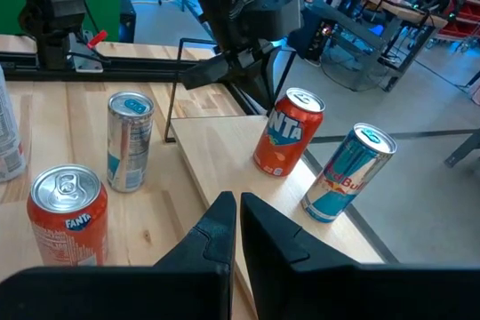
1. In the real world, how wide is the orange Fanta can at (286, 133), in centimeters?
The width of the orange Fanta can at (286, 133) is 6.7 cm.
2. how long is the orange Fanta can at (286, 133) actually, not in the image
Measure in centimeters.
The actual length of the orange Fanta can at (286, 133) is close to 13.1 cm.
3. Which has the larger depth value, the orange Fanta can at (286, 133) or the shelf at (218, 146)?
Of the orange Fanta can at (286, 133) and the shelf at (218, 146), the one farther from the camera is the shelf.
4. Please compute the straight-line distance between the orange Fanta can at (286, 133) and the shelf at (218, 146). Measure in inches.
Measured point to point, the orange Fanta can at (286, 133) and the shelf at (218, 146) are 4.5 in apart.
